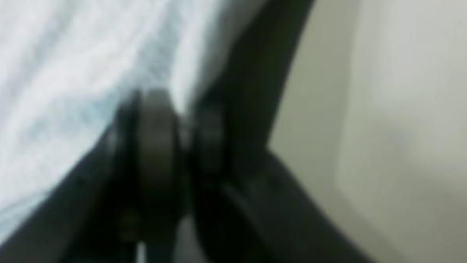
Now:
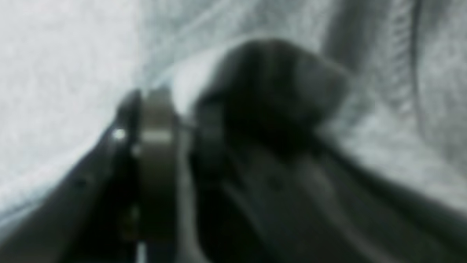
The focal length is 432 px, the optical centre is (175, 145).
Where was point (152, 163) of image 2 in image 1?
moved
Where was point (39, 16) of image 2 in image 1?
out of view
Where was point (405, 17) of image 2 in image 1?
out of view
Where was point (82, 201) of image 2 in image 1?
on the gripper
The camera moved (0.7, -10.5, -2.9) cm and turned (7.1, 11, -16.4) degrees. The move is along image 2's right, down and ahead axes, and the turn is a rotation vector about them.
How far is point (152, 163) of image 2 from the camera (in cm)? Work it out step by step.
Same point in image 1: it moved, so can't triangulate
Estimated depth: about 9.0 cm
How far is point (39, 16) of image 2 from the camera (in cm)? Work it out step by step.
Same point in image 1: out of view, so can't triangulate
Estimated depth: about 22.0 cm
